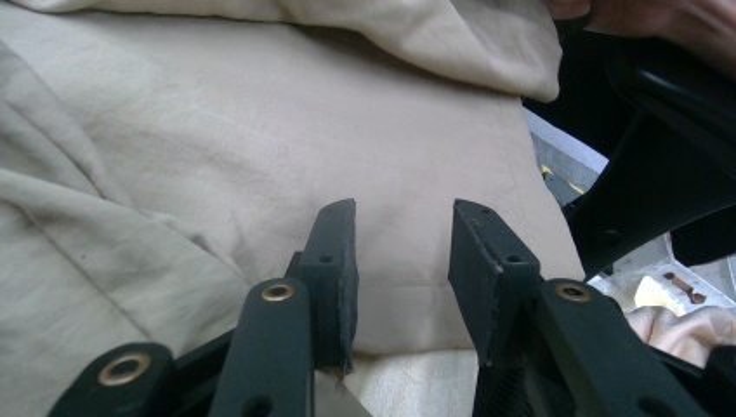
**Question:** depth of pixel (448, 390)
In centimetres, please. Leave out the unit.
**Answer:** 11.5

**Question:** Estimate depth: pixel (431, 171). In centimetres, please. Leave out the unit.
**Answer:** 18.9

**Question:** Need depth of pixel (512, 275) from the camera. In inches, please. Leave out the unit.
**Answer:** 2.9

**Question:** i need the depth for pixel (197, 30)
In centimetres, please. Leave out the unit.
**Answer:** 17.8

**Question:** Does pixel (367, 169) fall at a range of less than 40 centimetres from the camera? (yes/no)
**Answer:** Yes

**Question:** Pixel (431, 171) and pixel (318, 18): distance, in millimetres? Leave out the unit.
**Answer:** 98

